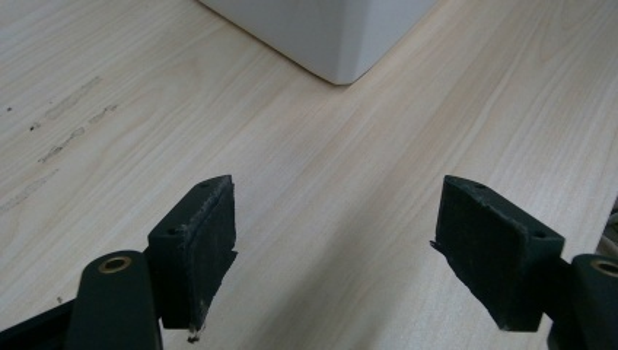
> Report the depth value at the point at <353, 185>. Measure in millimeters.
174
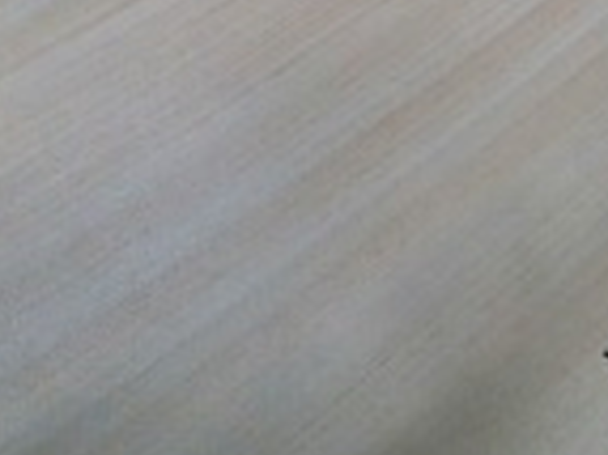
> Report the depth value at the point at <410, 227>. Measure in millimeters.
147
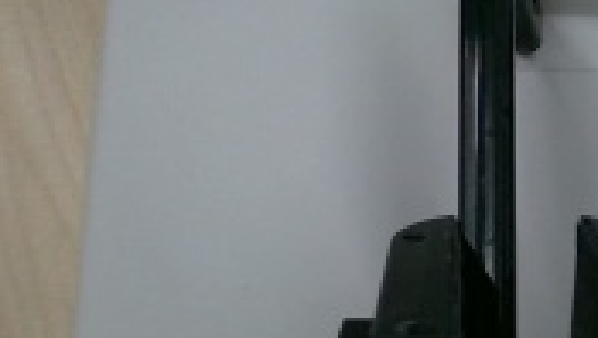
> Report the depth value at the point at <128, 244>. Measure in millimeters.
158
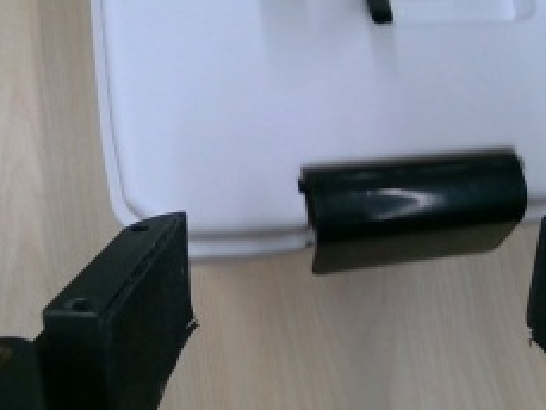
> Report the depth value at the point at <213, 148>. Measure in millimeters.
151
